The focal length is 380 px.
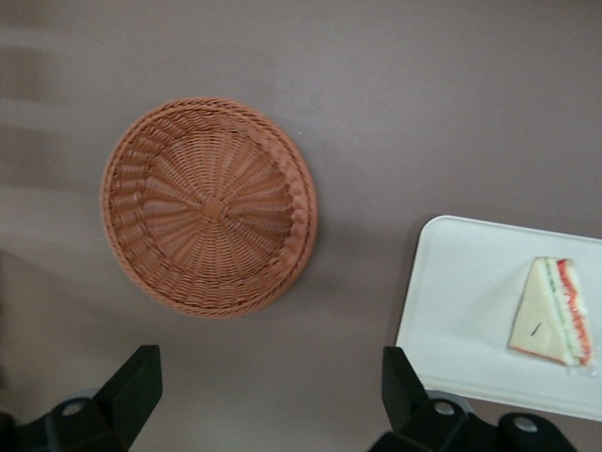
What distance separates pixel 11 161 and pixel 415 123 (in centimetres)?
59.2

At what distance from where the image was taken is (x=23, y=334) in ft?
2.03

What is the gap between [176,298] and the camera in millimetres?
531

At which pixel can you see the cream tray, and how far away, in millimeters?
[454,303], 540 millimeters

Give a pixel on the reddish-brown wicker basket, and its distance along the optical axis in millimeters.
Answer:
[210,208], 536 millimeters

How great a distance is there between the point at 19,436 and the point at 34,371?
67.5 cm

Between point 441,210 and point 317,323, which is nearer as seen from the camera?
point 441,210

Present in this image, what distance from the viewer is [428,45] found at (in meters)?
0.48

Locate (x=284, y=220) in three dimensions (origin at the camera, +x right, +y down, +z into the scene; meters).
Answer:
(-0.022, -0.008, 0.528)

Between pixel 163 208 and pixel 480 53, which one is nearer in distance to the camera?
pixel 480 53

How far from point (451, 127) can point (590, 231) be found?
0.24 meters

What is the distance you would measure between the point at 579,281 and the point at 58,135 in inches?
30.40

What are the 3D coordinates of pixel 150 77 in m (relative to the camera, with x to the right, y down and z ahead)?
(-0.208, -0.206, 0.523)

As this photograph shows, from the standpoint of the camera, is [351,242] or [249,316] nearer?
[351,242]

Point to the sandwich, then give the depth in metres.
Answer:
(555, 313), 0.530 metres

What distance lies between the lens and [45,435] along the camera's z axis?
0.315 feet

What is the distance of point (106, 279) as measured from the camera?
23.08 inches

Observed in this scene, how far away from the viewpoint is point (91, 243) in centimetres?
57.7

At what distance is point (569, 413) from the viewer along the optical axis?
555 millimetres

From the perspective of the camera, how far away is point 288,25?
1.624 ft
